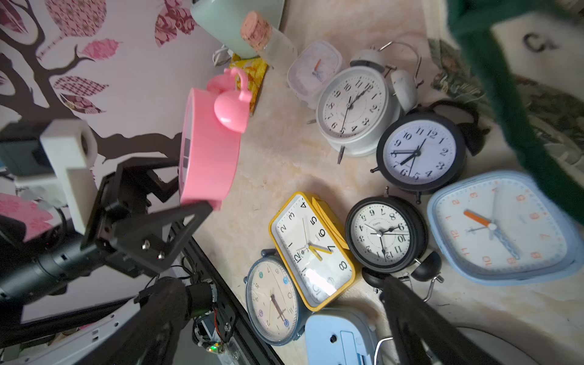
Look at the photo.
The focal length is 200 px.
If this picture were rotated 180 degrees, would the pink twin-bell alarm clock at pixel (217,107) end up to the left or right of the yellow rectangular clock at pixel (307,230)?
[A] left [B] right
B
Suppose a calibration error shifted a marker from the yellow rectangular clock at pixel (307,230) to the pink twin-bell alarm clock at pixel (217,107). In which direction is the shift, left or right?
[A] left [B] right
A
